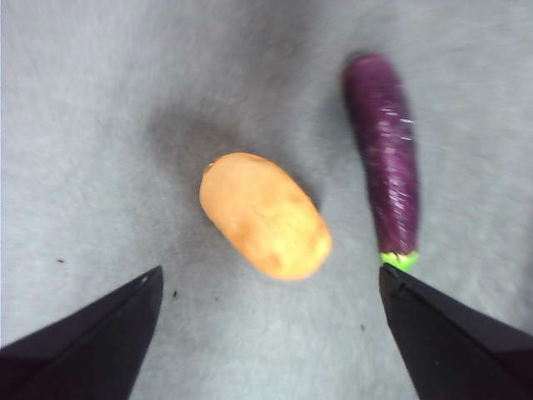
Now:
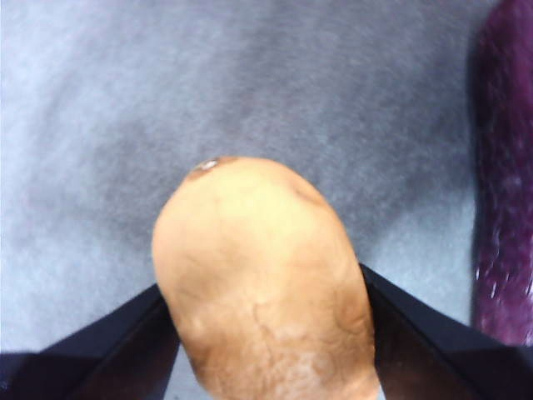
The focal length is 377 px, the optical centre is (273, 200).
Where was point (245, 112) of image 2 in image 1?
[235, 134]
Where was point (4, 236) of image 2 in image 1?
[117, 211]
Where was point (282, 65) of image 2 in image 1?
[251, 109]
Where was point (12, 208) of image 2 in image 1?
[121, 196]
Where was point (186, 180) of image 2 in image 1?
[218, 160]
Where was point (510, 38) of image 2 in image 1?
[356, 84]
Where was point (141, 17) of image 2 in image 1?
[180, 94]
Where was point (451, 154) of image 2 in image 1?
[345, 145]
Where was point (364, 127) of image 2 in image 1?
[297, 136]
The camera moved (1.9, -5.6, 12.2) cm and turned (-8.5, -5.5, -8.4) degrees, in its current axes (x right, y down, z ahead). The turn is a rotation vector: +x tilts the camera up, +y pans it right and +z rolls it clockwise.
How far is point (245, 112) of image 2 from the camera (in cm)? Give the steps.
In image 1: (235, 134)
Lens distortion: small
With the camera's turn undone = (235, 134) rotated by (8.5, 5.5, 8.4) degrees = (285, 73)
Shift in x = 285 - 245 = 40 px
Pixels from centre = 285 - 273 = 12 px
Depth = (focal length * move right - pixels from centre * move ahead) / shift = (377 * 1.9 - 12 * 12.2) / 40 = (716.3 - 146.4) / 40 = 569.9 / 40 = 14.2 cm
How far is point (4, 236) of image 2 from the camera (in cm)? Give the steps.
In image 1: (117, 211)
Lens distortion: small
With the camera's turn undone = (117, 211) rotated by (8.5, 5.5, 8.4) degrees = (161, 136)
Shift in x = 161 - 4 = 157 px
Pixels from centre = 161 - 273 = -112 px
Depth = (focal length * move right - pixels from centre * move ahead) / shift = (377 * 1.9 - (-112) * 12.2) / 157 = (716.3 - (-1366.4)) / 157 = 2082.7 / 157 = 13.3 cm
